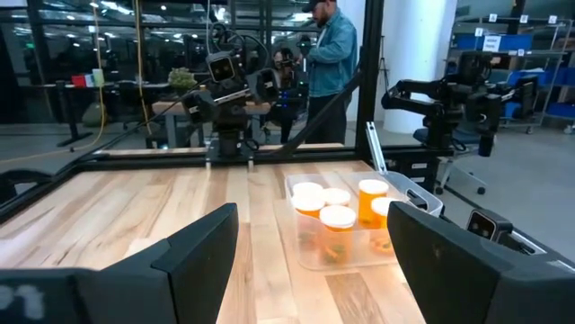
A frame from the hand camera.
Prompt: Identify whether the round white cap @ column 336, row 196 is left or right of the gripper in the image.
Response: right

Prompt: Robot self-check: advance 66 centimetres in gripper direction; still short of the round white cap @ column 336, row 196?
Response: no

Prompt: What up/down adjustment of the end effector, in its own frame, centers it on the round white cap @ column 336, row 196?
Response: down: 13.3 centimetres

